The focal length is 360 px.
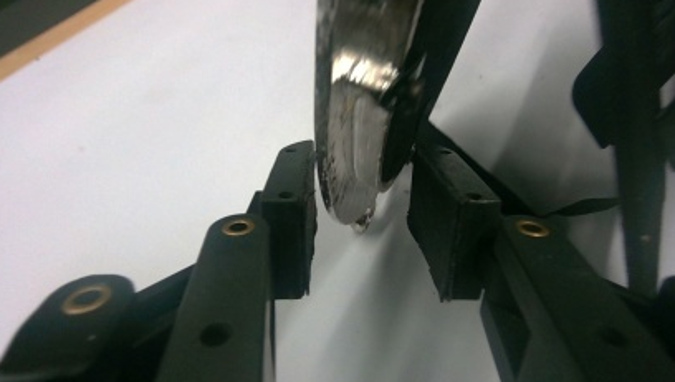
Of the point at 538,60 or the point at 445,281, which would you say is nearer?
the point at 445,281

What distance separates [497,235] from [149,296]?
0.234ft

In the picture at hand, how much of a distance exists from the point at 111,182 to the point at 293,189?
0.14m

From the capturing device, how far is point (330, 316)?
4.93 inches

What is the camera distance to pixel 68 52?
0.28 metres

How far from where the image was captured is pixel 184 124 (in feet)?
0.66

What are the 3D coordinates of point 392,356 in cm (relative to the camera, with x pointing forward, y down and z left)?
(11.5, 5.3, -1.8)

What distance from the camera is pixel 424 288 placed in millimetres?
126

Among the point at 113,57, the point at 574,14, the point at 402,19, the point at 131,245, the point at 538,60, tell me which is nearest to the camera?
the point at 402,19

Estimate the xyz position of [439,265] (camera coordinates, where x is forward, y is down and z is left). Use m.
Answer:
(0.089, 0.018, -0.025)

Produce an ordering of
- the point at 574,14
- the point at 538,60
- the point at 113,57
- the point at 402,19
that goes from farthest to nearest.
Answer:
the point at 113,57, the point at 574,14, the point at 538,60, the point at 402,19

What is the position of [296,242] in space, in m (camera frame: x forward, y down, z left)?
(0.083, 0.012, 0.009)

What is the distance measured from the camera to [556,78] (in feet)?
0.59

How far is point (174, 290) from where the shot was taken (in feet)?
0.23

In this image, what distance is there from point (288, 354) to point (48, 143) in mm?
194

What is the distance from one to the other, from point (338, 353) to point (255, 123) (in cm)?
12.5

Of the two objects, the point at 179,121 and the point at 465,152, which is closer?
the point at 465,152

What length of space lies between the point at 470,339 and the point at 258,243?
0.265ft

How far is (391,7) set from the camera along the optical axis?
6.6cm

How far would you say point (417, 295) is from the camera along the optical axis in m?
0.12

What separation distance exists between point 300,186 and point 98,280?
4.4 centimetres

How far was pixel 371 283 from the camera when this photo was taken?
0.427ft

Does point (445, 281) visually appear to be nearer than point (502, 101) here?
Yes
